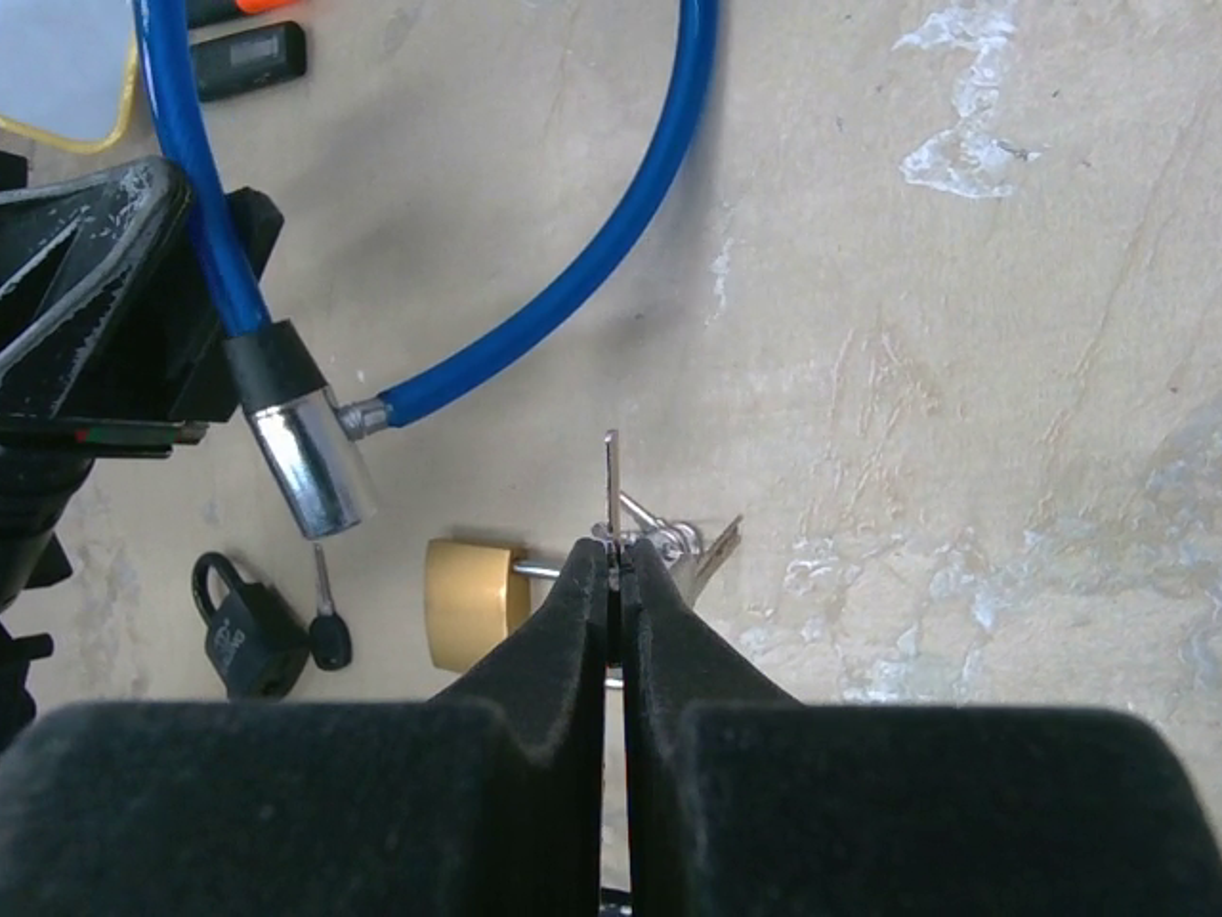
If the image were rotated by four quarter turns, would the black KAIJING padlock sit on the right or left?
Left.
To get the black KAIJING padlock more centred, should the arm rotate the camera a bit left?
Yes.
